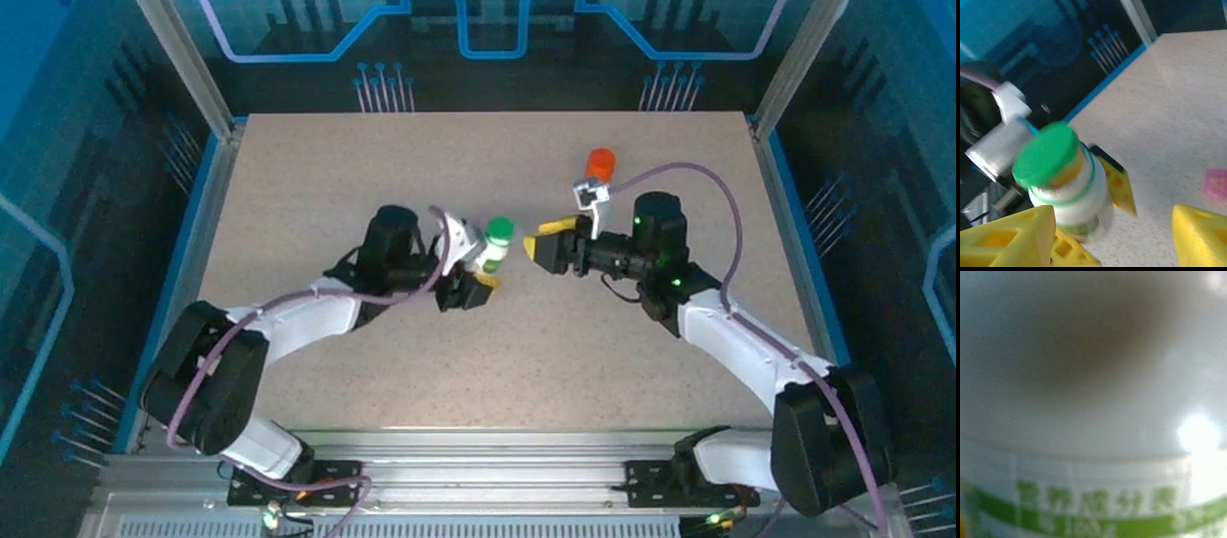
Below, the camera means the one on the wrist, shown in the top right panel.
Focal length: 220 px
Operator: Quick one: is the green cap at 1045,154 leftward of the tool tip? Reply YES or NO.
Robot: YES
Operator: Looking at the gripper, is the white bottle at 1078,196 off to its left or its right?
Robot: left
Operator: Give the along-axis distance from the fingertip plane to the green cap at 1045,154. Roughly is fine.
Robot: 3 cm.
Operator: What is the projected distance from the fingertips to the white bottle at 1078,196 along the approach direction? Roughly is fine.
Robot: The white bottle at 1078,196 is 3 cm ahead.
